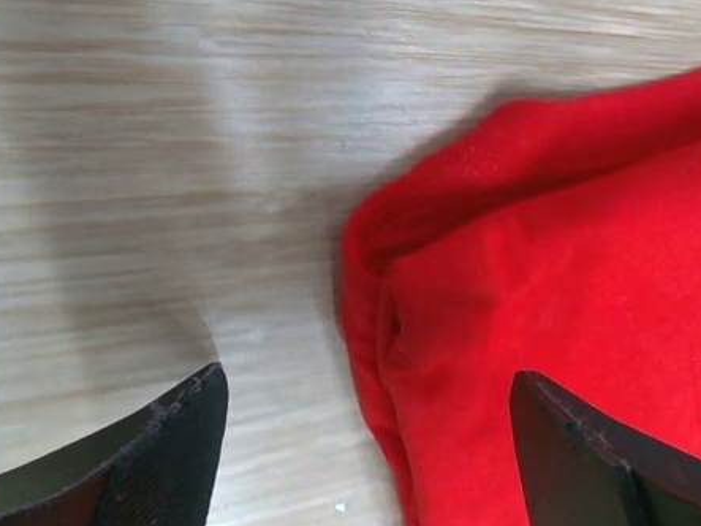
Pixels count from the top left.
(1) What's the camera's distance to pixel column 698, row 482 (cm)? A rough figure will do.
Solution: Approximately 8 centimeters.
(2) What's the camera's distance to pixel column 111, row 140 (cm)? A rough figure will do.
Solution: Approximately 13 centimeters.
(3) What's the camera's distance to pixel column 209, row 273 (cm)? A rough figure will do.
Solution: Approximately 15 centimeters.
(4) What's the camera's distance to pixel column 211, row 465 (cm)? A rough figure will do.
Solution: Approximately 13 centimeters.
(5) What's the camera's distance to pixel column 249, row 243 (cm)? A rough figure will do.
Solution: Approximately 15 centimeters.
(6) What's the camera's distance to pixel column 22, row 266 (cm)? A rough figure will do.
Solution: Approximately 13 centimeters.
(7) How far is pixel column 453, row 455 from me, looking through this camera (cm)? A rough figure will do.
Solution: The camera is 17 centimeters from pixel column 453, row 455.
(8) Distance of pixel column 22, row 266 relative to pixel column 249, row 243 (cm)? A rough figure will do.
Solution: About 5 centimeters, straight-line.
